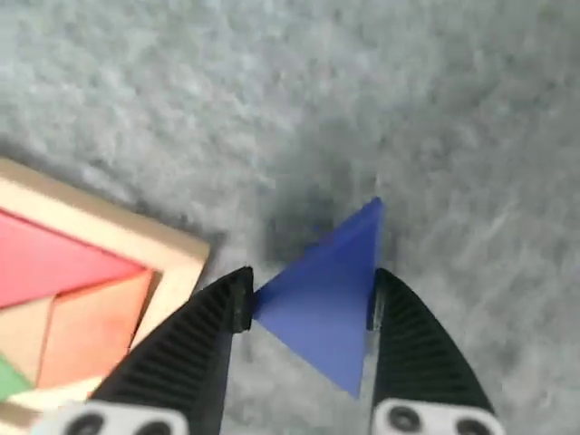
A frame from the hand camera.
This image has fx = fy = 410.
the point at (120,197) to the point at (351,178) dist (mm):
67
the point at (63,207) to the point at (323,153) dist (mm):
72
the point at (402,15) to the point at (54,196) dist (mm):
100
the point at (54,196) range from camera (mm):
113
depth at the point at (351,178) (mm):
114
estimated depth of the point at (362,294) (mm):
108
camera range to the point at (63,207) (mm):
113
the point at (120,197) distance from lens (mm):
121
